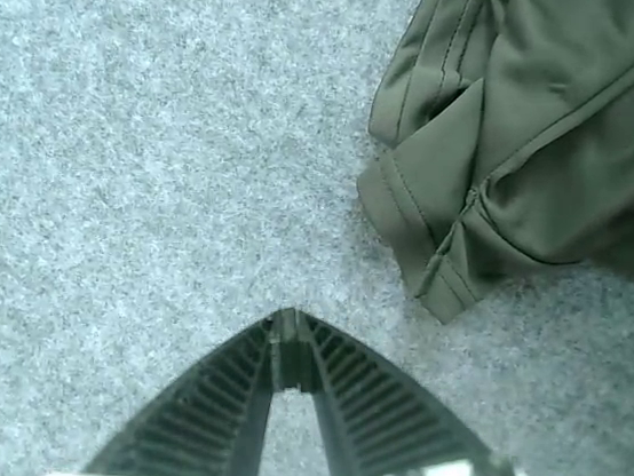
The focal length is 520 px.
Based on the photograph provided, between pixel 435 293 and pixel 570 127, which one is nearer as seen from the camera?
pixel 570 127

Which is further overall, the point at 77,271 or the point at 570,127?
the point at 77,271

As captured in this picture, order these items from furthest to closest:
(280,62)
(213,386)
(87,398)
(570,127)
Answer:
(87,398)
(280,62)
(570,127)
(213,386)

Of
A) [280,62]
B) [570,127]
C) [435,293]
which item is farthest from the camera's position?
[280,62]

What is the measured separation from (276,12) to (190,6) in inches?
1.45

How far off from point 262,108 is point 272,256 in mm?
64

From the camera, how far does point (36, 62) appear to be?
22.8cm

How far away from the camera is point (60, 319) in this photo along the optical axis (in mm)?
238

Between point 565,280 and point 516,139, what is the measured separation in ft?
0.25

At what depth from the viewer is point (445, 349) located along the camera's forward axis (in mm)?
226

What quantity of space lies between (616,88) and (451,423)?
0.14 m

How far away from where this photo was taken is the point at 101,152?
0.752 ft

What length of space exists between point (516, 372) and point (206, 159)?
0.537 feet

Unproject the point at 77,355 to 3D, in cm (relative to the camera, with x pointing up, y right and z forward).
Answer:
(-5.4, -10.9, 23.9)

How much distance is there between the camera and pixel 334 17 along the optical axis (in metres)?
0.22

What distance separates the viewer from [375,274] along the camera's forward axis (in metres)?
0.23

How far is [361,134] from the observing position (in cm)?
22.0

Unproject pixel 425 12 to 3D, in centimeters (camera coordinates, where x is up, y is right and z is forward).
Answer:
(9.1, 4.4, 20.8)

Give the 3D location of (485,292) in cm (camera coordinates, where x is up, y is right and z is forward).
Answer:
(-2.3, 7.1, 21.6)

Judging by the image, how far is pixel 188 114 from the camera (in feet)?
0.74

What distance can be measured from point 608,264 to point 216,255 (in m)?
0.17

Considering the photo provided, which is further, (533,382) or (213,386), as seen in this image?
(533,382)

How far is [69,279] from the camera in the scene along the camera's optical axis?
0.24 metres
